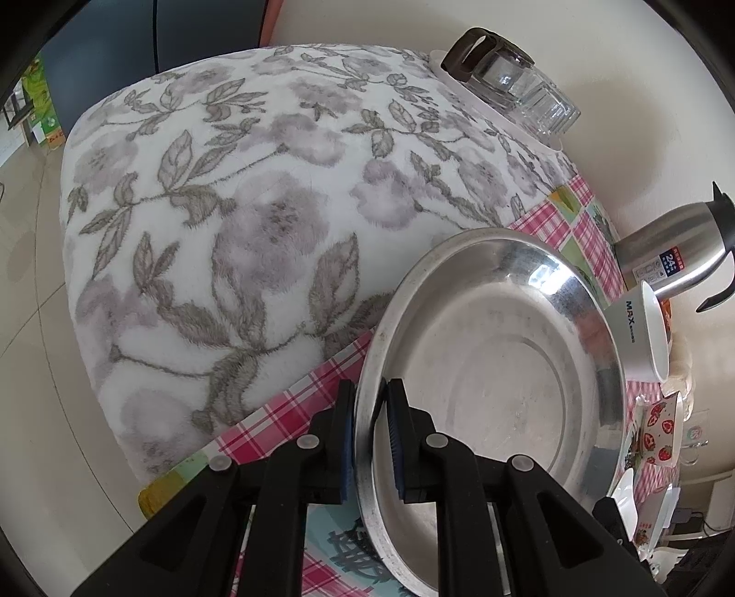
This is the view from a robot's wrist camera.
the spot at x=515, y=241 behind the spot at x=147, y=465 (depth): 2.7 in.
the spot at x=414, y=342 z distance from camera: 5.7 in.
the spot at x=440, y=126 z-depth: 9.1 in.
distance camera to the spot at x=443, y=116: 9.5 in.
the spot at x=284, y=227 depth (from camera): 5.6 in.
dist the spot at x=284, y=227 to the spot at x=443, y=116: 9.2 in.
